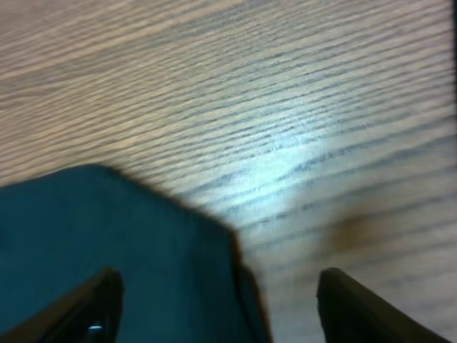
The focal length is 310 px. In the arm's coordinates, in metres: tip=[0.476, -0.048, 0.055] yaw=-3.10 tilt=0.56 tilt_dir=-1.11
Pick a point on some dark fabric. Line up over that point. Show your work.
Dark fabric: pixel (15, 241)
Going straight down, the gripper lands at: (249, 249)
Gap right in the picture ≈ -0.149 m
Gap up in the picture ≈ -0.003 m
Picture right, in the arm's axes = (cos(yaw), sin(yaw)) = (cos(-3.10), sin(-3.10)) = (-0.999, -0.042)
Picture up, in the arm's axes = (-sin(yaw), cos(yaw)) = (0.042, -0.999)
Move = gap right × picture right + gap up × picture up = -0.149 × (-0.999, -0.042) + (-0.003) × (0.042, -0.999) = (0.149, 0.009) m
Goal = tip + move = (0.476, -0.048) + (0.149, 0.009) = (0.625, -0.039) m
Distance to move = √(0.149² + 0.009²) = 0.149 m
Lined up already (within 0.02 m)? 0.149 ≥ 0.02, so no
